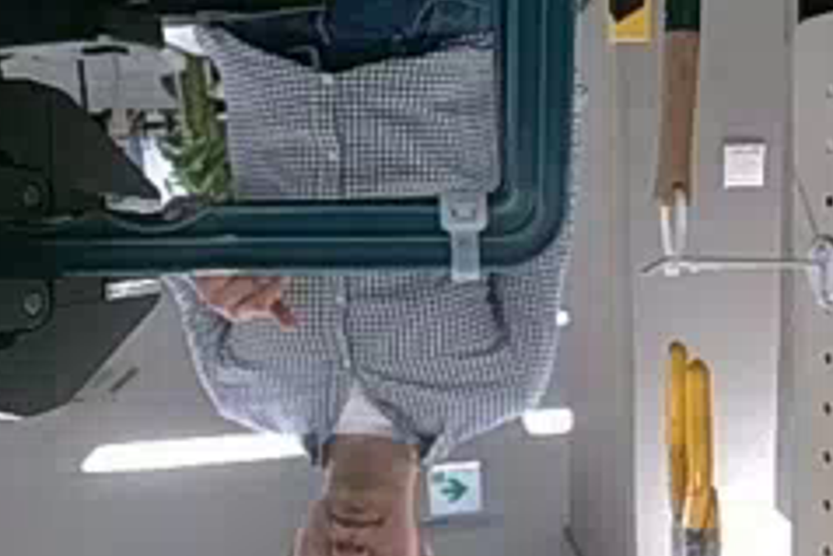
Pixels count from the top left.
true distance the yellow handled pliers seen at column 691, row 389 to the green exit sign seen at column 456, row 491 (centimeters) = 298.4
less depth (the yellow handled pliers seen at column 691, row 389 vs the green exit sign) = yellow handled pliers
